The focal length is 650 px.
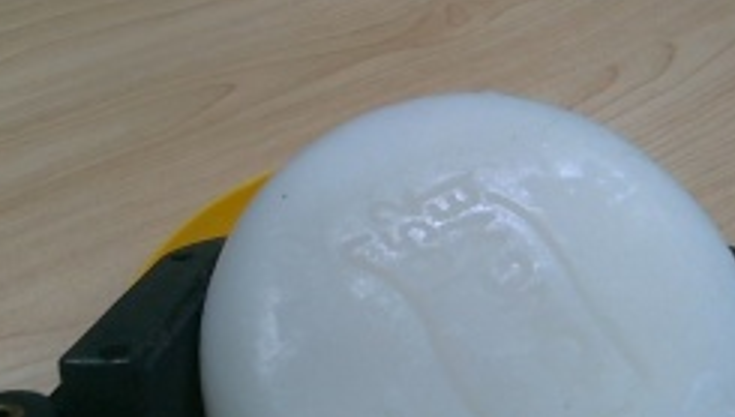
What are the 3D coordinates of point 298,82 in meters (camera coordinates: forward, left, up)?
(0.270, 0.028, 0.051)

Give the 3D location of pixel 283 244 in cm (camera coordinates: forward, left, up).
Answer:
(7.3, 0.9, -0.4)

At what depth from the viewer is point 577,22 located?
11.75 inches

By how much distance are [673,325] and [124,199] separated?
8.15 inches

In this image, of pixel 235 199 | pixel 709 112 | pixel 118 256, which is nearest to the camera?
pixel 235 199

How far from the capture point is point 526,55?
0.935 ft

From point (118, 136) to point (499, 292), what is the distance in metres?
0.215

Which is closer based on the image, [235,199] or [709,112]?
[235,199]

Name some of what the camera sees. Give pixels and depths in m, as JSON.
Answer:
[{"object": "round white soap bar", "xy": [481, 352], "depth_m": 0.066}]

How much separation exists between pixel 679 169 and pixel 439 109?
20.9 cm

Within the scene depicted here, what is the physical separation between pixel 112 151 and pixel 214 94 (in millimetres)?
45

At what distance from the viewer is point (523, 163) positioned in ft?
0.243

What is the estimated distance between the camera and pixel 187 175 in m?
0.243

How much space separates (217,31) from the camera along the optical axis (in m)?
0.284

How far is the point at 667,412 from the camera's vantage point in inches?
2.50

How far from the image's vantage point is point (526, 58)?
11.19 inches

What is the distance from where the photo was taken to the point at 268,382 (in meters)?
0.067

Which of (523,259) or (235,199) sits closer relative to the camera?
(523,259)
